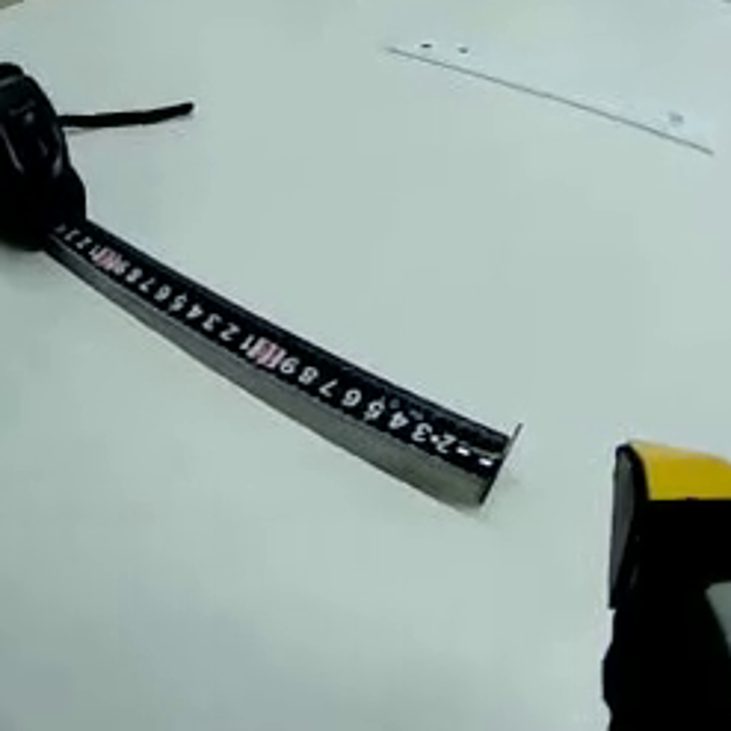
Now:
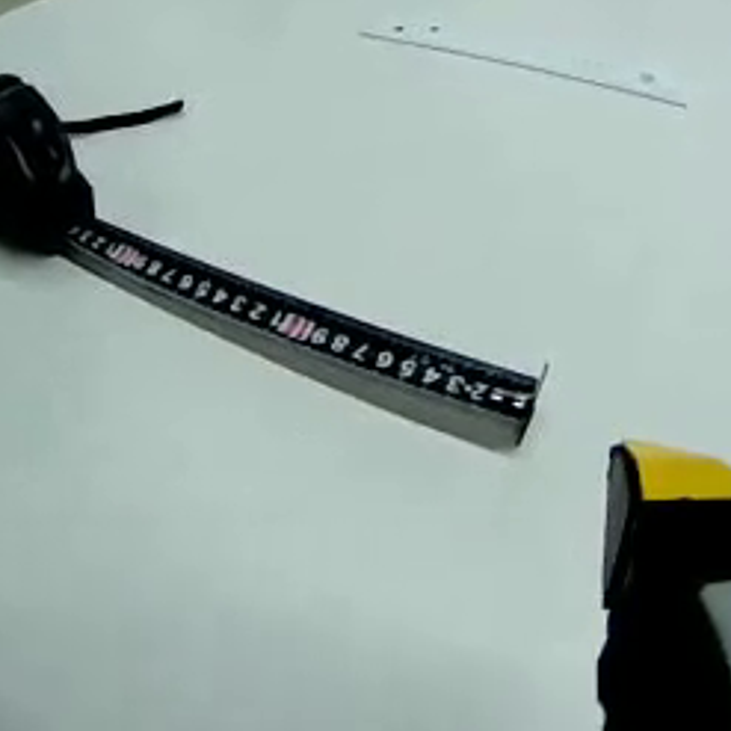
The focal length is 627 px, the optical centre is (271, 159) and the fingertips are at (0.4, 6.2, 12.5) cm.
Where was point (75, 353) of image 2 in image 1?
[53, 355]
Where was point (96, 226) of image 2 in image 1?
[83, 226]
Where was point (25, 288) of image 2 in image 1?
[9, 282]
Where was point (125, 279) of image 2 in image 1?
[104, 284]
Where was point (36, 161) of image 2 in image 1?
[27, 154]
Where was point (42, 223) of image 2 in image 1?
[30, 217]
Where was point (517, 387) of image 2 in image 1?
[486, 444]
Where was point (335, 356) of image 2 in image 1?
[301, 389]
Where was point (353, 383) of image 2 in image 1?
[317, 419]
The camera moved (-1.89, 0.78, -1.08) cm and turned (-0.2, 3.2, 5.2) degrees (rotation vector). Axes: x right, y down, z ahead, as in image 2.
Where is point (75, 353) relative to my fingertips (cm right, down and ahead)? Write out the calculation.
Same point in image 1: (53, 355)
Lens distortion: too large to triangulate
Depth ≈ 25.8 cm
Right of the camera ≈ -8.6 cm
Down from the camera ≈ 8.6 cm
Offset = (right, down, depth) - fingertips = (-8.6, 8.6, 25.8) - (0.4, 6.2, 12.5) = (-9.0, 2.4, 13.3) cm
Between the fingers? no
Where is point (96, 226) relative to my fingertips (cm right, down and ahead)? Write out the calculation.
Same point in image 1: (83, 226)
Lens distortion: small
Corrected for the turn = (83, 226) rotated by (0.2, -3.2, -5.2) degrees = (51, 244)
Disparity in x = 51 - 96 = -45 px
Pixels from centre = 51 - 271 = -220 px
Depth = (focal length × move right - pixels from centre × move ahead) / disparity = (627 × (-1.89) - (-220) × (-1.08)) / (-45) = (-1185.03 - 237.6) / (-45) = -1422.63 / (-45) = 31.6 cm
Right of the camera ≈ -9.1 cm
Down from the camera ≈ 3.5 cm
Offset = (right, down, depth) - fingertips = (-9.1, 3.5, 31.6) - (0.4, 6.2, 12.5) = (-9.5, -2.7, 19.1) cm
Between the fingers? no
